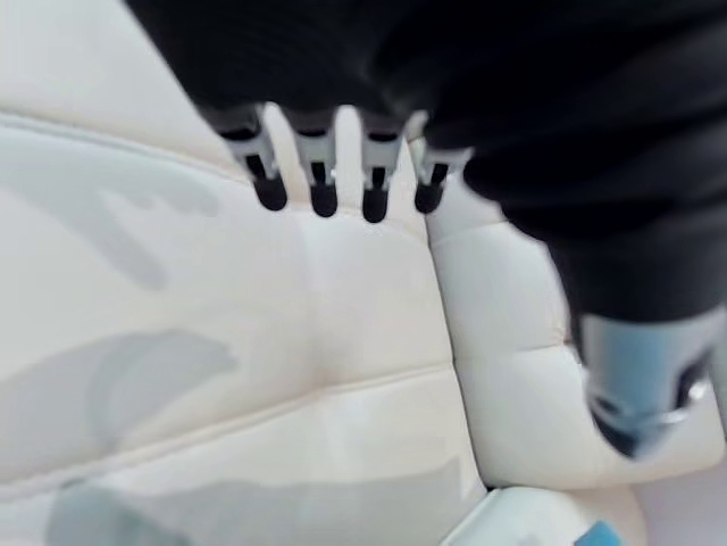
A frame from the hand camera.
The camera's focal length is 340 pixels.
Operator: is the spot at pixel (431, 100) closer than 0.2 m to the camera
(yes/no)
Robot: yes
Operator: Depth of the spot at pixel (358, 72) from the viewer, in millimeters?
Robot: That's 61 mm.
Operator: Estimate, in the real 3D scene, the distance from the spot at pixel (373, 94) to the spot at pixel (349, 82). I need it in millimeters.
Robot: It comes to 7 mm.
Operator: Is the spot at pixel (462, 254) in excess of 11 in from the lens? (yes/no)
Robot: yes
